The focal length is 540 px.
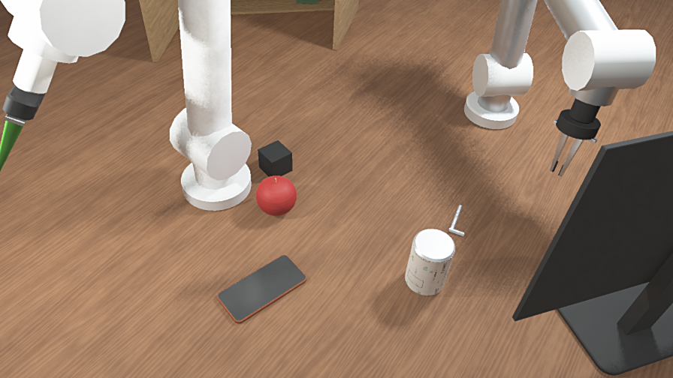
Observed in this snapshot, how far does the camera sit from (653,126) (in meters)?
1.394

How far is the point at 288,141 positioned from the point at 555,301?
0.710 meters

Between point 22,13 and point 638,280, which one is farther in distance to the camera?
point 638,280

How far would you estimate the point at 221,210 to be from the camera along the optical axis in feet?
3.668

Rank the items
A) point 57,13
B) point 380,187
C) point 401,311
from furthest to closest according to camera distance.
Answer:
1. point 380,187
2. point 401,311
3. point 57,13

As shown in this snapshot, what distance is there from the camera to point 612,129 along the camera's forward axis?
4.517 ft

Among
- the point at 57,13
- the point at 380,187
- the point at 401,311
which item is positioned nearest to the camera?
the point at 57,13

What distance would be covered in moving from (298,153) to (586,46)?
0.637 metres

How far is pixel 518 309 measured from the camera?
792 mm

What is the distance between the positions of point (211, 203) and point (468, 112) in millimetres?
686

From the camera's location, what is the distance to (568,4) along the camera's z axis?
98.5cm

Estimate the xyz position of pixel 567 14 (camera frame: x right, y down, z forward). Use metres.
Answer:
(0.421, -0.319, 0.983)

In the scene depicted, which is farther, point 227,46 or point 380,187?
point 380,187

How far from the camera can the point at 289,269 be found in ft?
3.315

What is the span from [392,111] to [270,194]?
474 millimetres

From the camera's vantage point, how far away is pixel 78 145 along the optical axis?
123.8cm

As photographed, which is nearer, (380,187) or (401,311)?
(401,311)

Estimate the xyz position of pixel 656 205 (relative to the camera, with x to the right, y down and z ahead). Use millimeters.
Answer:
(411, 22, 693)

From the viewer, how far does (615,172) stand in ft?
1.983

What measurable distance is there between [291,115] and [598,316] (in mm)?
813

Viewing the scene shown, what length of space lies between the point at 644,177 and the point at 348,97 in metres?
0.885

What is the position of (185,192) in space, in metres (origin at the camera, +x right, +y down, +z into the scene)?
(-0.313, 0.007, 1.113)

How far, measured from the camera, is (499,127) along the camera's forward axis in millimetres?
1344
